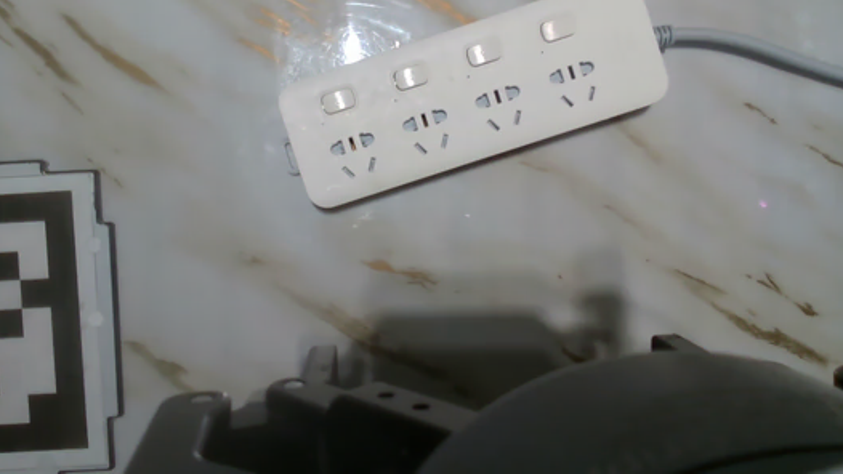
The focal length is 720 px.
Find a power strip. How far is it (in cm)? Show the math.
Pixel: (529, 74)
Opposite edges: (294, 150), (652, 34)
Span in pixels = √((652 - 294)² + (150 - 34)²) = 376 px
Real span ≈ 20.5 cm
Depth = focal length · real span / span in pixels = 720 · 20.5 / 376 = 39.3 cm
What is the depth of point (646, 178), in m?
0.426
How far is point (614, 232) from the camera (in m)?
0.427
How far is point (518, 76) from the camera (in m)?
0.397
